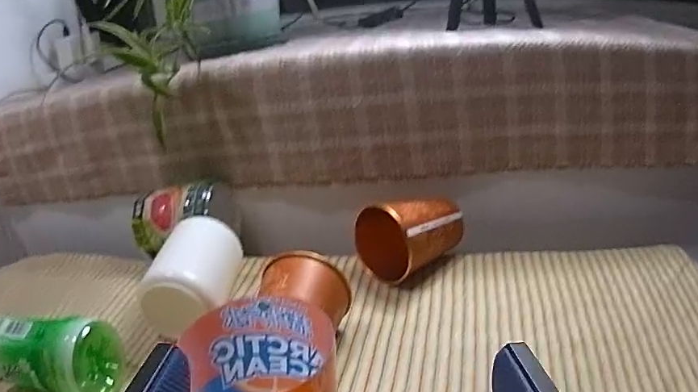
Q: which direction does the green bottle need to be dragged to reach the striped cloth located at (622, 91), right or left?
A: Right.
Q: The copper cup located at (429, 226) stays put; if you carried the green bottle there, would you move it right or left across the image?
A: Right.
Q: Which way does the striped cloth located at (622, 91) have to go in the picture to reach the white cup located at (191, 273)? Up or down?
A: Down.
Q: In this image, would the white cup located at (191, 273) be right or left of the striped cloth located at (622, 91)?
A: Left.
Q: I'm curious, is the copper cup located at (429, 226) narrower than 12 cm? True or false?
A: True.
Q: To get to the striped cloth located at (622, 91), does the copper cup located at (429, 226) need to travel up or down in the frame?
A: Up.
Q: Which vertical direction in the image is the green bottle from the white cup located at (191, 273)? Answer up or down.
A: Down.
